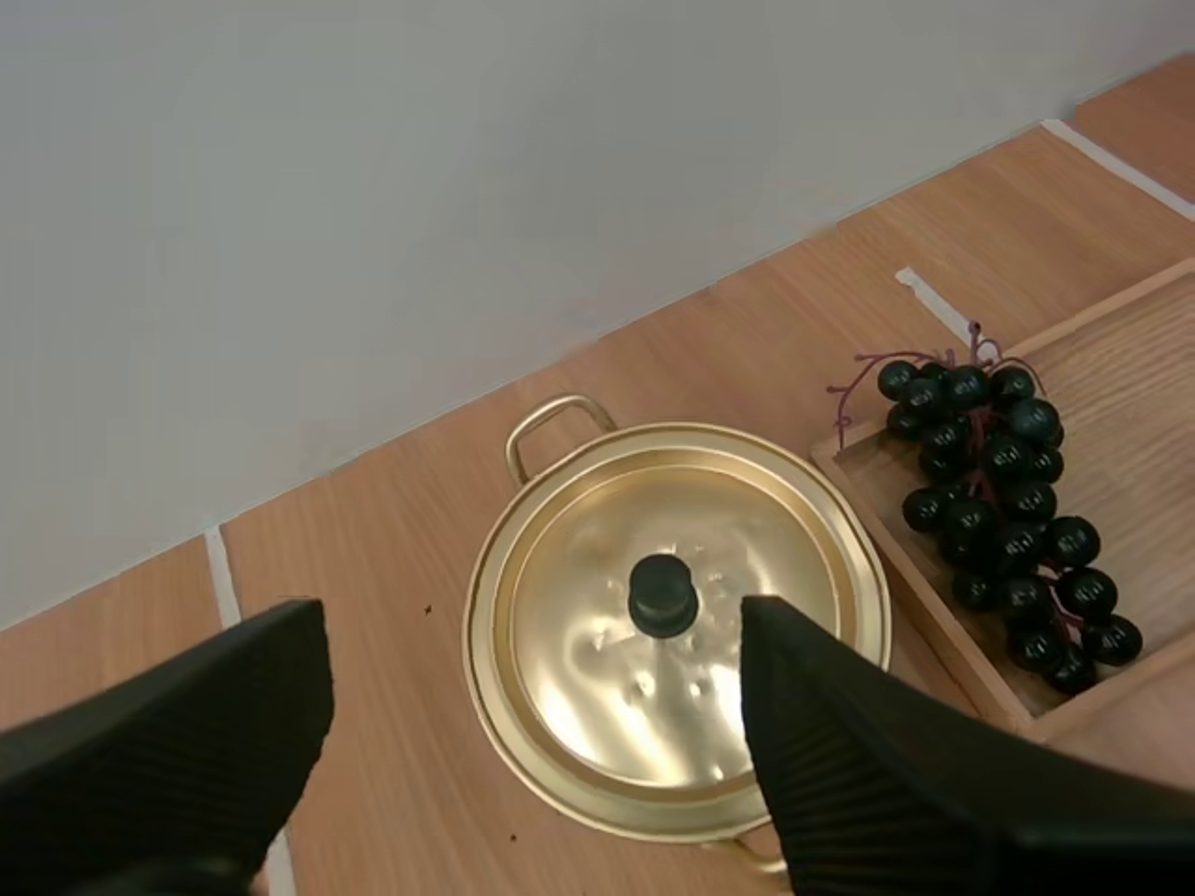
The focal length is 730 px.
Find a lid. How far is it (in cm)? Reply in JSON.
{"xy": [671, 628], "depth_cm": 27.7}
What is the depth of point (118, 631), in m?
0.411
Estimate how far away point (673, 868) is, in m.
0.304
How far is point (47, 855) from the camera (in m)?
0.063
